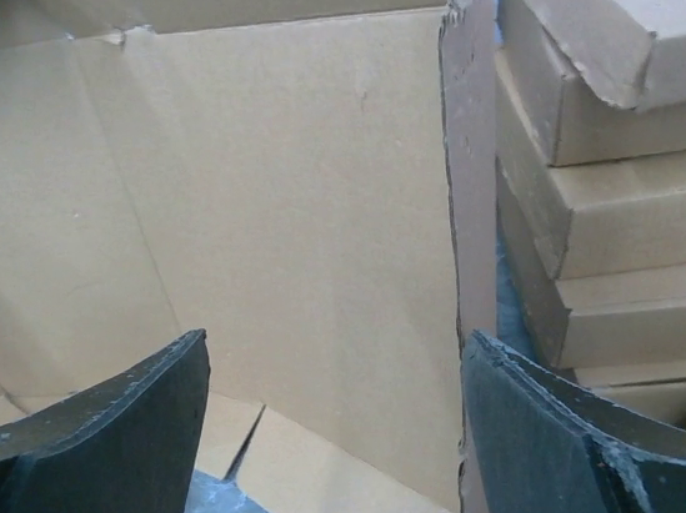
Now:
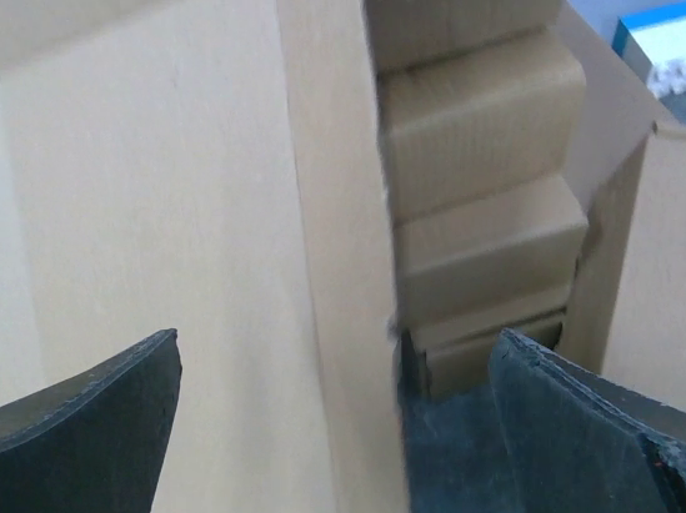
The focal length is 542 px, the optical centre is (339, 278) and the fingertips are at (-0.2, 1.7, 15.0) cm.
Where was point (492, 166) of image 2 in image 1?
[672, 245]
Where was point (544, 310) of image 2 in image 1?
out of view
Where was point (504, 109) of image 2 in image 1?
out of view
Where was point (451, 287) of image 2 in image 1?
[620, 336]
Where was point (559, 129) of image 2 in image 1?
out of view
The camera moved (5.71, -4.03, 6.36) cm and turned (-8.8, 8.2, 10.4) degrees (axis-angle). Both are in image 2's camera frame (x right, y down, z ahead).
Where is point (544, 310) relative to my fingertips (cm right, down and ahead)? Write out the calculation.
In image 1: out of view, so can't triangulate
Estimated depth ≈ 25.5 cm
Right of the camera = (x - centre x) · depth / focal length = (544 - 339) · 25.5 / 542 = 9.6 cm
Down from the camera = (y - centre y) · depth / focal length = (310 - 278) · 25.5 / 542 = 1.5 cm
From the fingertips = (right, down, depth) - fingertips = (9.6, 1.5, 25.5) - (-0.2, 1.7, 15.0) = (9.8, -0.2, 10.5) cm
Would closing now pinch that exact spot? no
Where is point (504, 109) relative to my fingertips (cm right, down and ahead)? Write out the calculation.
In image 1: out of view, so can't triangulate
Estimated depth ≈ 19.6 cm
Right of the camera = (x - centre x) · depth / focal length = (504 - 339) · 19.6 / 542 = 6.0 cm
Down from the camera = (y - centre y) · depth / focal length = (109 - 278) · 19.6 / 542 = -6.1 cm
From the fingertips = (right, down, depth) - fingertips = (6.0, -6.1, 19.6) - (-0.2, 1.7, 15.0) = (6.2, -7.8, 4.6) cm
Would closing now pinch that exact spot? no
